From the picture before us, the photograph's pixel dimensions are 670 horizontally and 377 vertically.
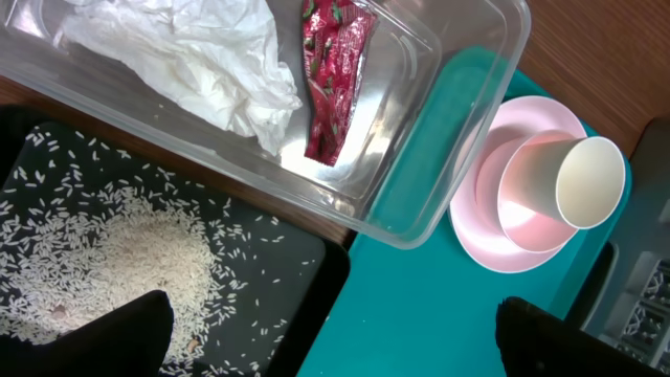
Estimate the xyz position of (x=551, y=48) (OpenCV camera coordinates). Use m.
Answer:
(0.230, -0.152, 0.362)

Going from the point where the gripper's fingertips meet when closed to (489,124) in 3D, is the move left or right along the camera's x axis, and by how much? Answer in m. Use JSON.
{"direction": "right", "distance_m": 0.103}

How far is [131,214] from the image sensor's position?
0.879ft

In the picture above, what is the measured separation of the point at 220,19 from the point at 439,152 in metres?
0.193

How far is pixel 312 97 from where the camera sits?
0.880 feet

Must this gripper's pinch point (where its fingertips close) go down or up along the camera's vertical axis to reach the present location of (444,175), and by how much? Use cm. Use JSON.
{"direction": "up", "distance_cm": 4.3}

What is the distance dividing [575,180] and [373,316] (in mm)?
226

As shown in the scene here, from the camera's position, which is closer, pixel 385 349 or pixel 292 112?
pixel 292 112

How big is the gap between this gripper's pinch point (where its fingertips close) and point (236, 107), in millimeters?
197

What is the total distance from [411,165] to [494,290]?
19.9cm

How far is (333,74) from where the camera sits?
0.853 feet

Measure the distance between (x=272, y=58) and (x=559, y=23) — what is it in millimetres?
314

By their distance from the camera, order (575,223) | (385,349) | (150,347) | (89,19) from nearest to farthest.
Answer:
(150,347) → (89,19) → (575,223) → (385,349)

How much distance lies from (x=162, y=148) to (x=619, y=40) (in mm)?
499

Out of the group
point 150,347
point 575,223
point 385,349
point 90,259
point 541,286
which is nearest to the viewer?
point 150,347

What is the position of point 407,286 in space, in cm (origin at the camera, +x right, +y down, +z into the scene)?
(7.4, 10.1, 35.6)

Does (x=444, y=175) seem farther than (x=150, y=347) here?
Yes

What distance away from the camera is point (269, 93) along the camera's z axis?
10.07 inches

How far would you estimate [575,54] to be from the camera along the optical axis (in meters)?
0.373

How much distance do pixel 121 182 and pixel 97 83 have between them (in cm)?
7.5

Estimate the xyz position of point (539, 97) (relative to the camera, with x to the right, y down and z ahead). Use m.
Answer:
(0.202, -0.092, 0.337)

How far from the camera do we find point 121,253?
0.270m

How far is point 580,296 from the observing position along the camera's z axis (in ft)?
1.361

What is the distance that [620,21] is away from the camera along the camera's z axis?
384 mm

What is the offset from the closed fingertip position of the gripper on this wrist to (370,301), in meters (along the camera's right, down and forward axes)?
(0.034, 0.080, 0.251)

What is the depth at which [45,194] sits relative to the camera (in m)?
0.249

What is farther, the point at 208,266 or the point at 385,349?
the point at 385,349
